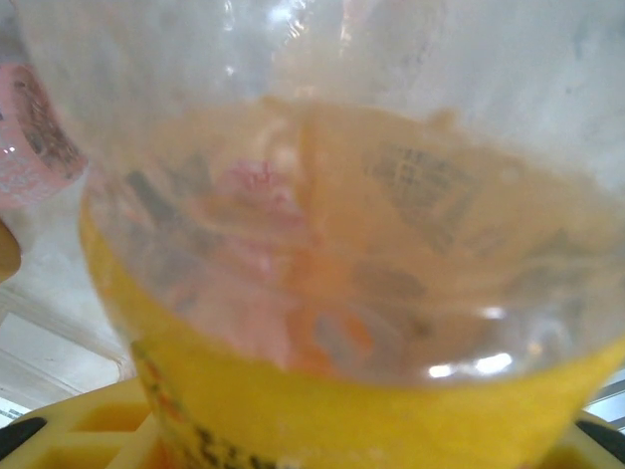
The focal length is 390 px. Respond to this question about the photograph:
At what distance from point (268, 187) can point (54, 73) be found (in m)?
0.138

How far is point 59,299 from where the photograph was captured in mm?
234

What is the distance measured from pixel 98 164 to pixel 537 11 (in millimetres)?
275

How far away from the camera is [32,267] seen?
22.9 cm

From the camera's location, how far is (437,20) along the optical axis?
0.745 ft

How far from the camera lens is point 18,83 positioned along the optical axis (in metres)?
0.163

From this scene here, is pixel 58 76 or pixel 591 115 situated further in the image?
pixel 591 115

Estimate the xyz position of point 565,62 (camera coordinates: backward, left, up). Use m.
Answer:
(-0.245, -0.158, 0.107)

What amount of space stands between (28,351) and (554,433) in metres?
0.281

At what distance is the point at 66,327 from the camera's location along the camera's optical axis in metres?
0.237

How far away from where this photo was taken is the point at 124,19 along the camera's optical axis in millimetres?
219

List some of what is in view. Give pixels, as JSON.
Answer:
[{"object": "orange-labelled bottle", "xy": [341, 243]}, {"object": "yellow-label bottle", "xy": [341, 412]}]

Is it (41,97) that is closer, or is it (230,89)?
(41,97)

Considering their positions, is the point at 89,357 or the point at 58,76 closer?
the point at 58,76

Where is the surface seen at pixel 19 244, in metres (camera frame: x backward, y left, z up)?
(-0.225, 0.173, -0.006)

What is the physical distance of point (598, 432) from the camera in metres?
0.062

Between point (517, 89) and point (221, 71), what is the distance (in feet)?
0.602

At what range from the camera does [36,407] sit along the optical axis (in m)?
0.243
